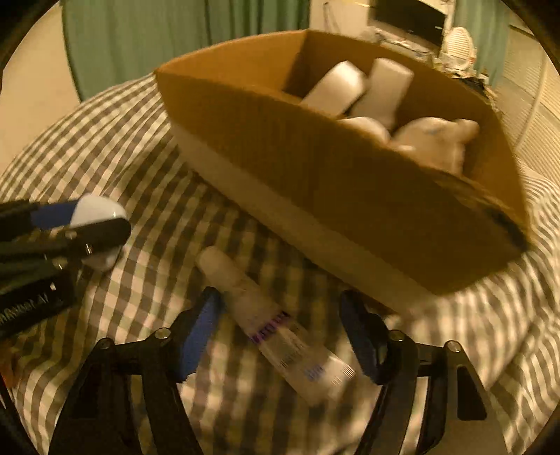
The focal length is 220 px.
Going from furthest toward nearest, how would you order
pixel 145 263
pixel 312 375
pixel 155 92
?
1. pixel 155 92
2. pixel 145 263
3. pixel 312 375

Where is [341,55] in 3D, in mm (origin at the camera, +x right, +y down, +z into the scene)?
(64, -189, 162)

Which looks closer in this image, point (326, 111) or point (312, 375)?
point (312, 375)

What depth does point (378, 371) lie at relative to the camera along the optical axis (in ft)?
0.20

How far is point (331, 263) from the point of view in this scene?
0.11 metres

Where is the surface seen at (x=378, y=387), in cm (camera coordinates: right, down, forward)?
(5.9, 9.1, 9.4)

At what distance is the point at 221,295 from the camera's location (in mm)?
122

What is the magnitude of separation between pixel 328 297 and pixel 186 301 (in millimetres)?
93

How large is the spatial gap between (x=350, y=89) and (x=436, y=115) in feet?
0.32

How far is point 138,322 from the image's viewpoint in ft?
0.39

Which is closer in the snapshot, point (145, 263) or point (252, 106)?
point (252, 106)

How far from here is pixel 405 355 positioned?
0.06m

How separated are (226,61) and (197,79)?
3.85 inches

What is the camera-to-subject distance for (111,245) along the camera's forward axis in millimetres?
107

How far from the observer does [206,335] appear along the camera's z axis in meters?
0.09

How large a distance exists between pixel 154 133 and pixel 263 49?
14.7 centimetres

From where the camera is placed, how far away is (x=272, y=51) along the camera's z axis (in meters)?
0.15

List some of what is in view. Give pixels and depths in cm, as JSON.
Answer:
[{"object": "white tube", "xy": [277, 326], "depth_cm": 11.5}]
